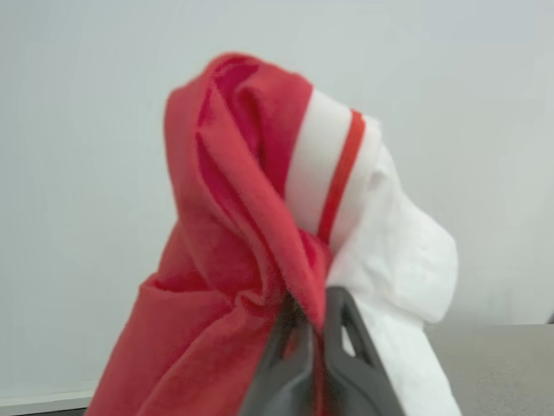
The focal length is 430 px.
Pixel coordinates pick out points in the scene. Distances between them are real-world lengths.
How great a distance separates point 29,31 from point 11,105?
0.083 meters

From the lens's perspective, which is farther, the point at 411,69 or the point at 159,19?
the point at 411,69

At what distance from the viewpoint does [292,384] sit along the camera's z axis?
75 mm

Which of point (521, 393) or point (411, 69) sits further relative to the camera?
point (411, 69)

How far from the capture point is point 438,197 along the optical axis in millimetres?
930

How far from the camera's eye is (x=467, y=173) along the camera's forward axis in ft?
3.093

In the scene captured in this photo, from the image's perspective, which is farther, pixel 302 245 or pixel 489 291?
pixel 489 291

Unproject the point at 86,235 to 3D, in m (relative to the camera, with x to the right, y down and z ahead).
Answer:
(-0.261, 0.039, 0.607)

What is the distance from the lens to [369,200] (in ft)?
0.354

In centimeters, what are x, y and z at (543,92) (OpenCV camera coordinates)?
(59.1, -25.7, 94.8)

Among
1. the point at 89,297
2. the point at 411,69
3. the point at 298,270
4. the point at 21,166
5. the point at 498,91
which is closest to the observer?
the point at 298,270

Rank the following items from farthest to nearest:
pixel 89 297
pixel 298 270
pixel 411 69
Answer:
pixel 411 69 > pixel 89 297 > pixel 298 270

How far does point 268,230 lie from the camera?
9.7cm

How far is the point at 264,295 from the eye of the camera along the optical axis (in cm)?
10.3

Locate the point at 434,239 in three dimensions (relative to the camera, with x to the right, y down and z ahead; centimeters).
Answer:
(4.5, 0.9, 12.1)

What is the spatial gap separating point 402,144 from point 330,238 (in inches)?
29.63

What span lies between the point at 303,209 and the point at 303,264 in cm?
1.6

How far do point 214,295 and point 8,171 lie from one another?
52.0 centimetres

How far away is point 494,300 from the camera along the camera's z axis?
4.079ft

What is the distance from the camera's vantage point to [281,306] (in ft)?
0.335

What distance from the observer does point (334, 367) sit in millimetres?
79

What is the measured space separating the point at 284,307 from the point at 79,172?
1.766ft
